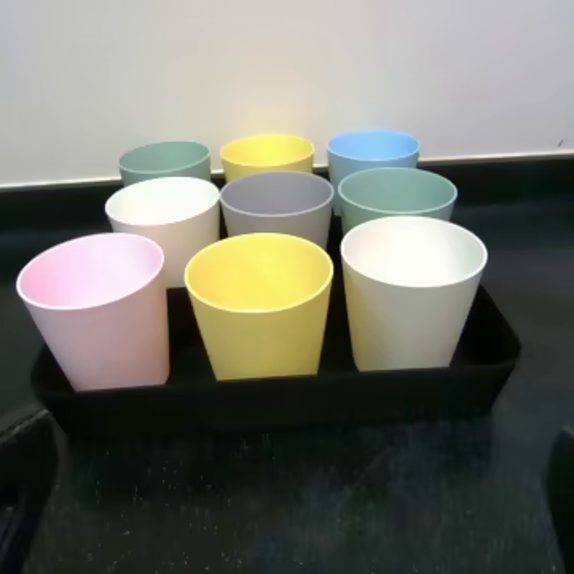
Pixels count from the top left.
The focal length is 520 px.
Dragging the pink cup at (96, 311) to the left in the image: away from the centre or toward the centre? Away from the centre.
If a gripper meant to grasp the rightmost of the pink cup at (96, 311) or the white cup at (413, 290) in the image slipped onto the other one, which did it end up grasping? The pink cup.
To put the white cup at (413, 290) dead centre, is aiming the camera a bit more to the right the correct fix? Yes.
